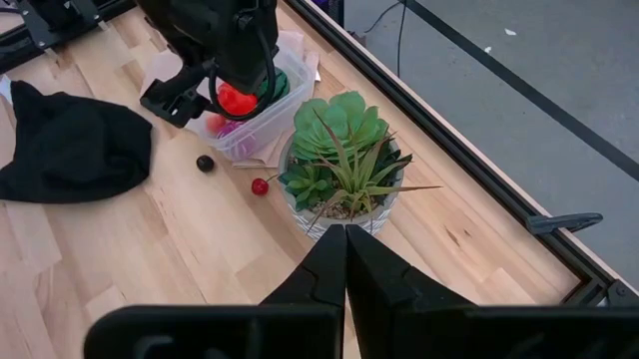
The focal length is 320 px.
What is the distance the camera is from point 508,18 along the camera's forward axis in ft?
5.42

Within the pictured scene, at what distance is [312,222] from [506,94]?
1.50m

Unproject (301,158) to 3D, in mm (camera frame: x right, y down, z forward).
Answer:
(-16, -24, 314)

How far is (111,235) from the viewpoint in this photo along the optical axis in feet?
1.47

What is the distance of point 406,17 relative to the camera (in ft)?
5.56

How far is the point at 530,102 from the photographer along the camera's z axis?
1.44 meters

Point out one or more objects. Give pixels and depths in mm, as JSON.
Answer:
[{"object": "small red ball", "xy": [262, 185], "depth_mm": 449}, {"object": "dark ball", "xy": [205, 163], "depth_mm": 468}]

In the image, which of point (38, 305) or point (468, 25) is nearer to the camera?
point (38, 305)

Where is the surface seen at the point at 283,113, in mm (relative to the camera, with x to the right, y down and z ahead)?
(-47, -94, 437)

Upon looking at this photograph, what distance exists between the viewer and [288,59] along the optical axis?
45.7 centimetres

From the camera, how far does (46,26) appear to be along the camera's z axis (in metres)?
0.60

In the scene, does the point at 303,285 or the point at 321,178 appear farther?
the point at 321,178

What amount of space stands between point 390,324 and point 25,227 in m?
0.59

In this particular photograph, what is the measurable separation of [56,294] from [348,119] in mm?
433

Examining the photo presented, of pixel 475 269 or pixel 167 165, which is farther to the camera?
pixel 167 165

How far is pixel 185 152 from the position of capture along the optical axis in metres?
0.50

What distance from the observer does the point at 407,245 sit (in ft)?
1.38

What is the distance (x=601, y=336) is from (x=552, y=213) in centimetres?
148.1
